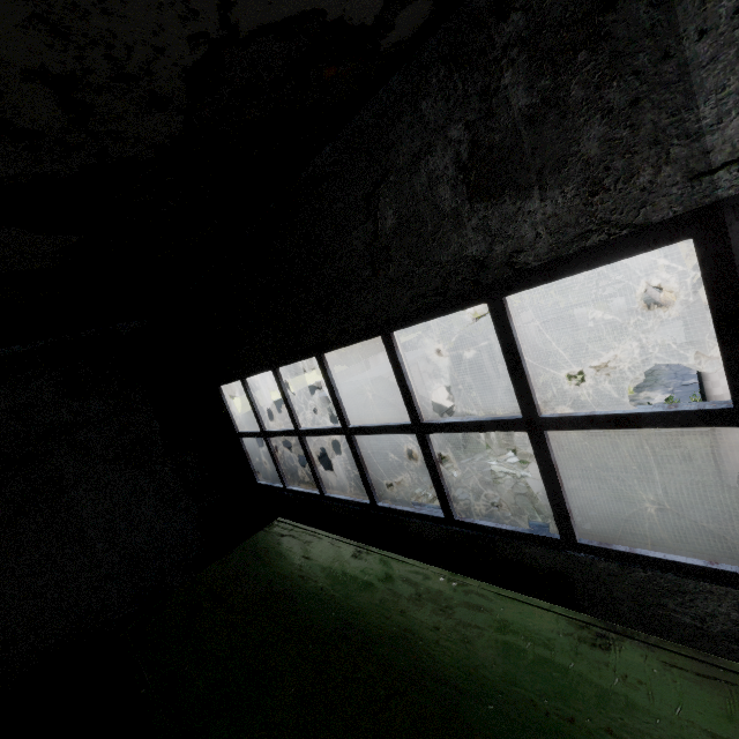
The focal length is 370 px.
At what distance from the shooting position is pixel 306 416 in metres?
14.6

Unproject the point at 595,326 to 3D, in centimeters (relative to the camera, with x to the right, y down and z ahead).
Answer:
(1403, -269, 2297)

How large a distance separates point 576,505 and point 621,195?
7.67m

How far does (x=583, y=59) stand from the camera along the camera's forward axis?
2.15 metres

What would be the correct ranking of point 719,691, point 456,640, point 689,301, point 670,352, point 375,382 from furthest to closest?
point 670,352 → point 375,382 → point 689,301 → point 456,640 → point 719,691

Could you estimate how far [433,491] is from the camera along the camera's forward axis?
945cm

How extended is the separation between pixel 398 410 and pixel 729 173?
11255 mm

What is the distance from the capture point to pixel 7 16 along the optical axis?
1.62 meters

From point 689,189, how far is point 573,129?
0.75 meters

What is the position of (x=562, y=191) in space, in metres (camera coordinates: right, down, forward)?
(1.27, -1.17, 2.43)

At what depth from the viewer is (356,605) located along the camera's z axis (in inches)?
119

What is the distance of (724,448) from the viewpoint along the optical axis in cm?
705

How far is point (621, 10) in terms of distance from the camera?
1983mm

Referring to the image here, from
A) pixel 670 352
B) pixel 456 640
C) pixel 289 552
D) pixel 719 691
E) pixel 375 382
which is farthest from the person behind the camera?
pixel 670 352

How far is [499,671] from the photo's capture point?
6.96 feet

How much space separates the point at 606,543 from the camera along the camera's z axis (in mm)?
3121

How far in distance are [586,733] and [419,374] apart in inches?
483

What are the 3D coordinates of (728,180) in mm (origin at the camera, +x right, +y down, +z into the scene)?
(1865, -982, 1922)

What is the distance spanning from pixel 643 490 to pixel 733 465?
155 cm

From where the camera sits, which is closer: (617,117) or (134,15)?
(134,15)

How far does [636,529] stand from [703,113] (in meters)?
7.30

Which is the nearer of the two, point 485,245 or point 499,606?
point 499,606
